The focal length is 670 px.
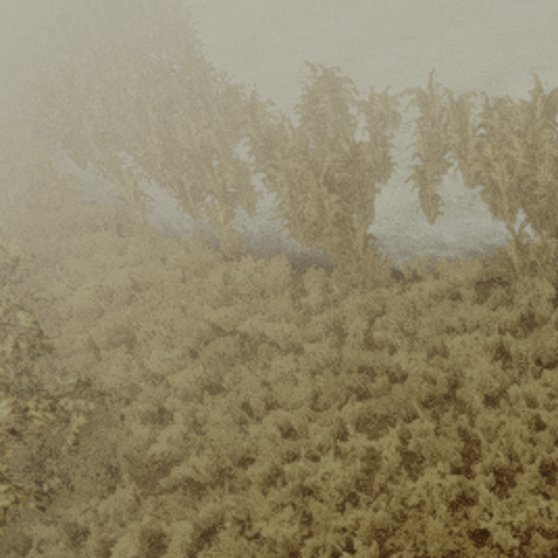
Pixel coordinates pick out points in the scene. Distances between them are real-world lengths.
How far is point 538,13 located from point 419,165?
10.6 m

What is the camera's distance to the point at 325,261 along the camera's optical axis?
12.3 metres

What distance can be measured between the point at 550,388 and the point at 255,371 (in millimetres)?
4237

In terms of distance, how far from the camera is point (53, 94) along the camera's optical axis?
19459mm

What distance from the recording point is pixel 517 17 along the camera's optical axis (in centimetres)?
2013

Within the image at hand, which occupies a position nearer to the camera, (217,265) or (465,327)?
(465,327)

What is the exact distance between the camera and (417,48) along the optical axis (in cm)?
2031

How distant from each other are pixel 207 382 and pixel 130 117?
26.0ft

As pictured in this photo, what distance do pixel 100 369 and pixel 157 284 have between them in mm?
2521

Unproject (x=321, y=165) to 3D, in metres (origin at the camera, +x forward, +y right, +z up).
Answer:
(11.95, 0.83, 2.02)

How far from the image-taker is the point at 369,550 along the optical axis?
24.2ft

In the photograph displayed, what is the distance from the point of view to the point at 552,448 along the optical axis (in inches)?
301

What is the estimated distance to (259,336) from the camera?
11.2 m

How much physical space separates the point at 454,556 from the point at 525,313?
3.77 metres

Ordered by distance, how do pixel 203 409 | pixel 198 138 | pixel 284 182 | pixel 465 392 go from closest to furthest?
pixel 465 392 → pixel 203 409 → pixel 284 182 → pixel 198 138

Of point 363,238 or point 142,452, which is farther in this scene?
point 363,238

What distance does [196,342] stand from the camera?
11416mm

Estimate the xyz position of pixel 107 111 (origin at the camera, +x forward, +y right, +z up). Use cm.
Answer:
(1823, -414, 425)

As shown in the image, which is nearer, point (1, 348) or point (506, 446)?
point (506, 446)

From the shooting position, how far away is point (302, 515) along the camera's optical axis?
27.5 feet

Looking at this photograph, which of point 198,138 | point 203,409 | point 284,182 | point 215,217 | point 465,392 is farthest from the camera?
point 198,138

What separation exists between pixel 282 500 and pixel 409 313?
364 cm

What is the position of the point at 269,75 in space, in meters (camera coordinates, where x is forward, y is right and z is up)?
(21.68, -0.14, 6.44)
